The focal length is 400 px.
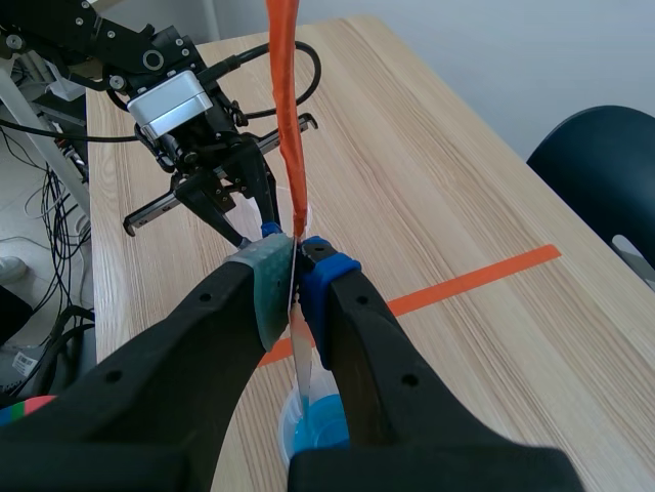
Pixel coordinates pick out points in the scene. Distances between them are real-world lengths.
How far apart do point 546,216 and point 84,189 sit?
1.12 meters

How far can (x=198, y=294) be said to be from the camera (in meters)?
0.09

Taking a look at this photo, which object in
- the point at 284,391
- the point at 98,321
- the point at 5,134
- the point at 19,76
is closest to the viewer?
the point at 284,391

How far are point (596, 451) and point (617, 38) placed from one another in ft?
2.61

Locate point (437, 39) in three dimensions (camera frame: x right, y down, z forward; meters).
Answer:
(0.258, -0.510, 0.993)

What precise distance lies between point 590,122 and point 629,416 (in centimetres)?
39.7

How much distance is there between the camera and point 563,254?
486 mm

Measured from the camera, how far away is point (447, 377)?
1.313ft

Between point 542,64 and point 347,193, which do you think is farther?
point 542,64

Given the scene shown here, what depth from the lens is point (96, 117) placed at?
655 millimetres

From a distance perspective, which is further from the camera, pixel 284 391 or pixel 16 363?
pixel 16 363

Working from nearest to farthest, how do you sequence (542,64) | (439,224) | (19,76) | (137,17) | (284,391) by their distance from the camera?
1. (284,391)
2. (439,224)
3. (542,64)
4. (137,17)
5. (19,76)

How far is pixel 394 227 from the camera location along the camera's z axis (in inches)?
20.28

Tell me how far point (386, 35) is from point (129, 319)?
0.71 m

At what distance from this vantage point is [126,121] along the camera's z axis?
64.9cm

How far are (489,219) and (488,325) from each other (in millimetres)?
152

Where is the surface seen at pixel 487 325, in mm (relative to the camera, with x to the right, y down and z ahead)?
(167, 88, 433)

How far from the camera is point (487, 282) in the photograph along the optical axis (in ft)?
1.52

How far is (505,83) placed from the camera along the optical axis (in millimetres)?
975

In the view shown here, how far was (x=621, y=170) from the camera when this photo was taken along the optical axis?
1.753 feet

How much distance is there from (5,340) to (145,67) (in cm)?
106.2

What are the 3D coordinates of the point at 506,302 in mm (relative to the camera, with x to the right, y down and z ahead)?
(194, 66, 449)

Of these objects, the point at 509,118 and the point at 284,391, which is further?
the point at 509,118
